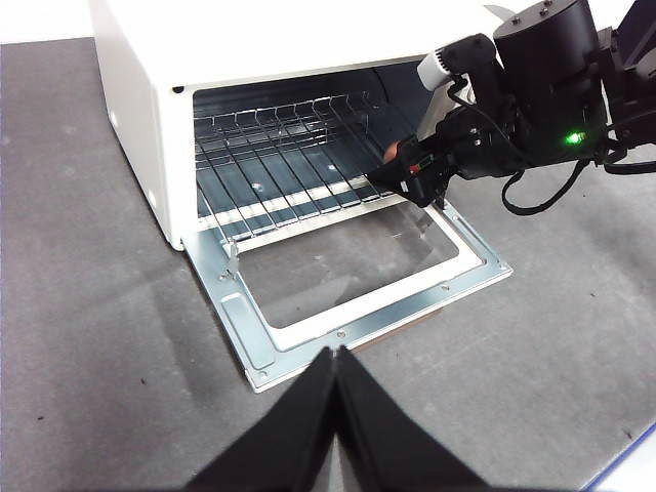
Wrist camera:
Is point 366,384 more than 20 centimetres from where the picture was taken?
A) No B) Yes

A

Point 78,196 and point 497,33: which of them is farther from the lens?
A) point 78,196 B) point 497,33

A

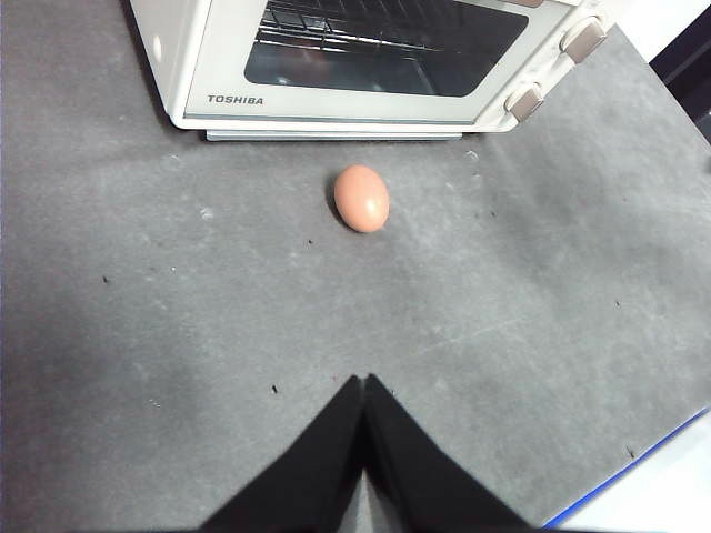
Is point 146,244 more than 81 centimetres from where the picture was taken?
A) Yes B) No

B

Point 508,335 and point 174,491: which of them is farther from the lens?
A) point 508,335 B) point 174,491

A

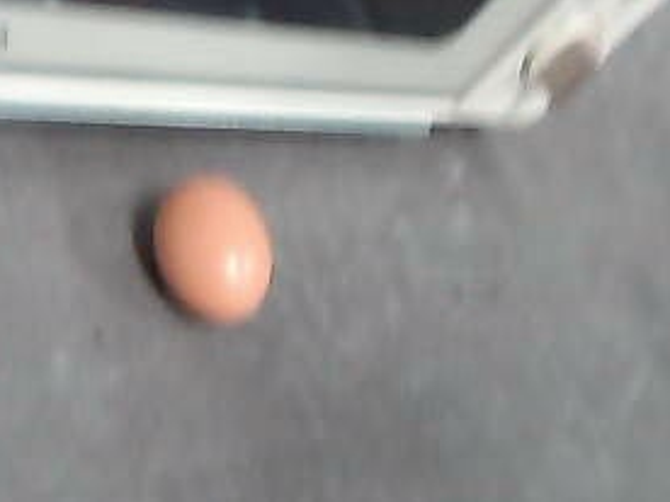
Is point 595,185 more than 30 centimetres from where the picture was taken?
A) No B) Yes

B

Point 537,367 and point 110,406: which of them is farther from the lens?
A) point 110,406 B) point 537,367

B

